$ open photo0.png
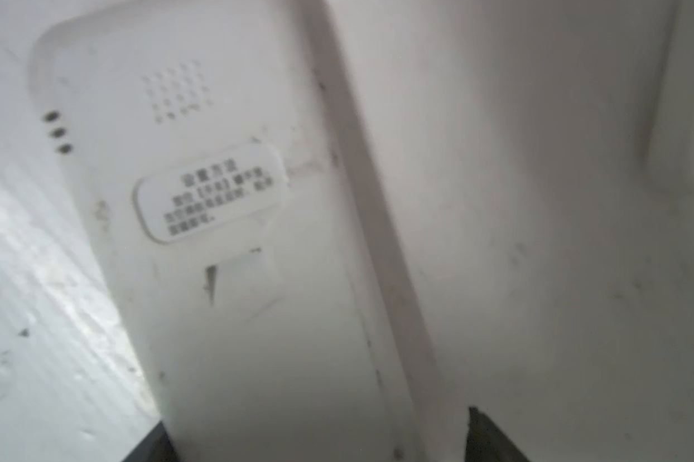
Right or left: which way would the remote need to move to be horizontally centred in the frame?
right
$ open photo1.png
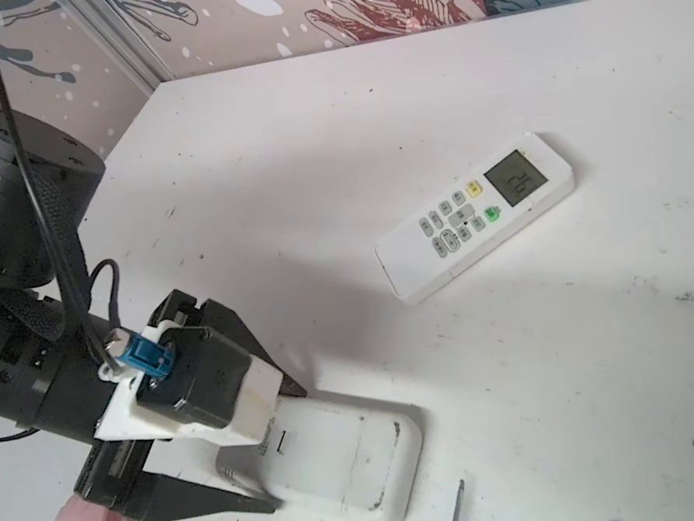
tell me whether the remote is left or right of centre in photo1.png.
right
